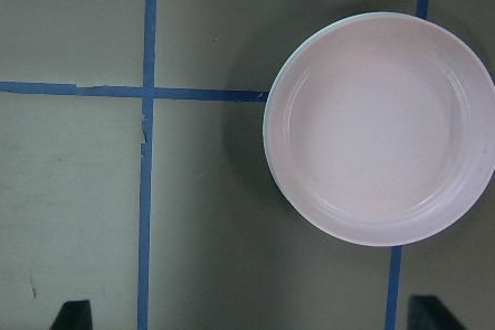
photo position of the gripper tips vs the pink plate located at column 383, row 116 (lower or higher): lower
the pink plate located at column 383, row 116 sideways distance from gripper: right 146 mm
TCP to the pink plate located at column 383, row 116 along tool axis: 318 mm
